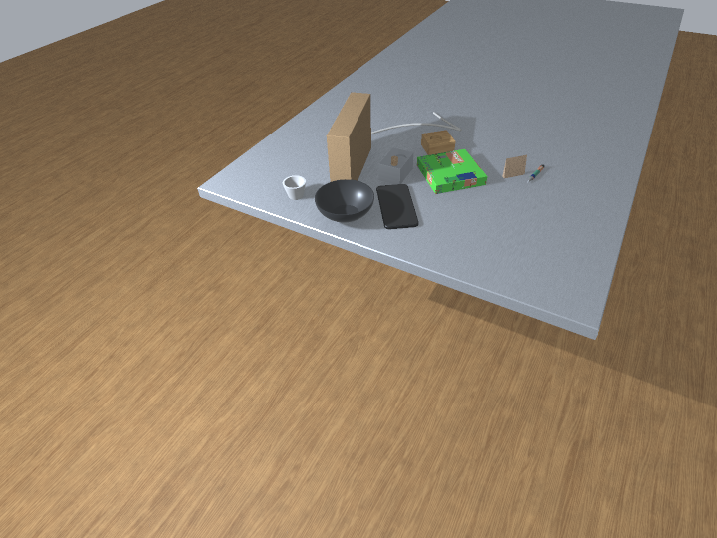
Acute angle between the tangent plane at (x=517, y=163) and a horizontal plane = 80°
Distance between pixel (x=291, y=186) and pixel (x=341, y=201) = 13.2 centimeters
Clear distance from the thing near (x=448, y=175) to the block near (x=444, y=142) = 3.0 centimeters
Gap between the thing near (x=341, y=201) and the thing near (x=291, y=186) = 5.0 centimeters
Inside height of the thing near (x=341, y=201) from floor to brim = 4.6 centimeters
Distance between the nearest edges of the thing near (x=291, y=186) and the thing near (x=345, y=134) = 5.7 centimeters
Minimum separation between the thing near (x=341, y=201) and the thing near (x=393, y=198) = 3.0 centimeters
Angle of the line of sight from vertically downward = 46°
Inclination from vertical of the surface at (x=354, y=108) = 90°
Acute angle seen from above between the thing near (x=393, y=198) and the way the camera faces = 4°
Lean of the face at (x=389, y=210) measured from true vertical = 90°
